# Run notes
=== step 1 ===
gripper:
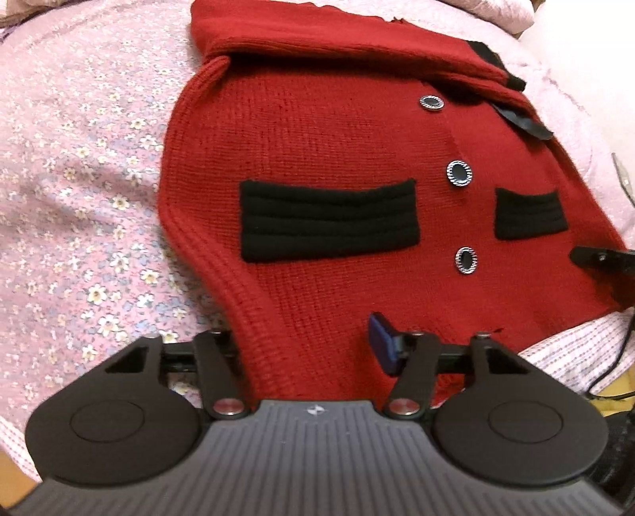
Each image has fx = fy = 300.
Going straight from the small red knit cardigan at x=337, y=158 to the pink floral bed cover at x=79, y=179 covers 16.8cm.
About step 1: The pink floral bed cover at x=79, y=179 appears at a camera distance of 13.9cm.
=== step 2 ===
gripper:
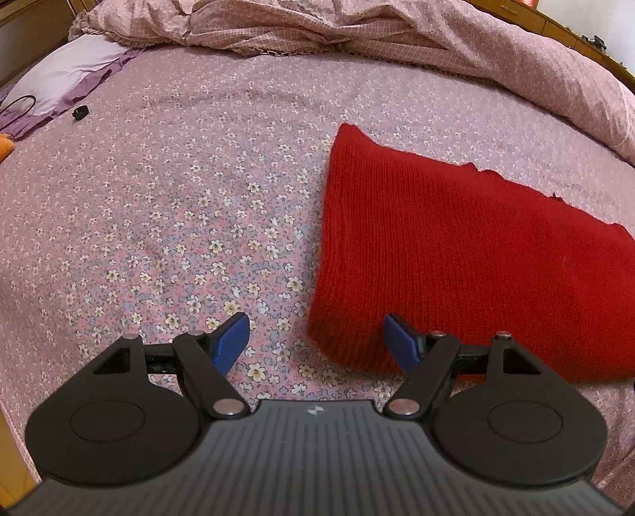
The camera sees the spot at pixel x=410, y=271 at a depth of 18.2cm.
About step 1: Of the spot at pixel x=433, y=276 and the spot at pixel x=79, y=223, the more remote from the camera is the spot at pixel x=433, y=276.
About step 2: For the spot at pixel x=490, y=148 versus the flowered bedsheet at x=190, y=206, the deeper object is the spot at pixel x=490, y=148.
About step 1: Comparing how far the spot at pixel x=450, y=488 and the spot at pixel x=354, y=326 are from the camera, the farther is the spot at pixel x=354, y=326.
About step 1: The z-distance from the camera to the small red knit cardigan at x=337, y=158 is 18.3cm.
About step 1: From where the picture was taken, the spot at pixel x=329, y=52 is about 20.2cm away.
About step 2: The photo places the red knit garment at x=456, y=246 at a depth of 19.8cm.
